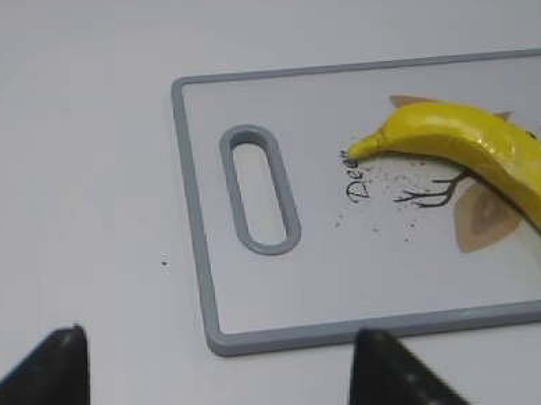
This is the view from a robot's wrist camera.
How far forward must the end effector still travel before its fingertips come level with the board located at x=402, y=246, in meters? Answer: Something like 0.273 m.
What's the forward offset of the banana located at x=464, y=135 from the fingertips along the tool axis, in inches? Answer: 12.4 in or so.
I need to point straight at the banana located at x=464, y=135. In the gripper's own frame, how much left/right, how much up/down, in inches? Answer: It's 6.2 in right and 1.6 in down in the gripper's frame.
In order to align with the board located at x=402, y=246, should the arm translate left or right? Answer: My answer: right.
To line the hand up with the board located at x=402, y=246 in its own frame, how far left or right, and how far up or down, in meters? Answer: To center the board located at x=402, y=246 on the tool axis, the gripper moves 0.114 m right and 0.097 m down.
